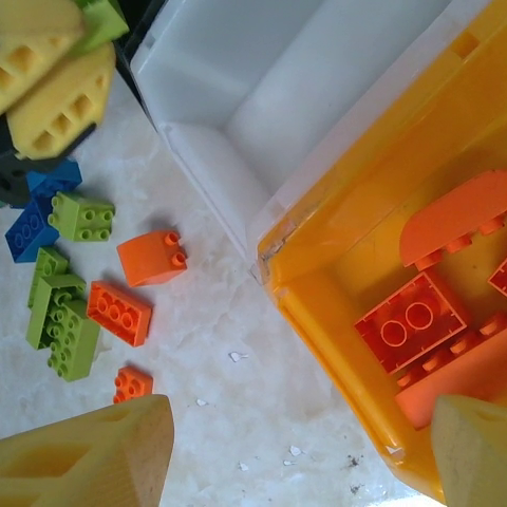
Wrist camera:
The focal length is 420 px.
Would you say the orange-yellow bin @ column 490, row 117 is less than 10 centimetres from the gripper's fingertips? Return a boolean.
false
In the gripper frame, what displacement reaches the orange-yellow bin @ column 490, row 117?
9.1 centimetres to the right, then 4.7 centimetres up, then 13.8 centimetres forward
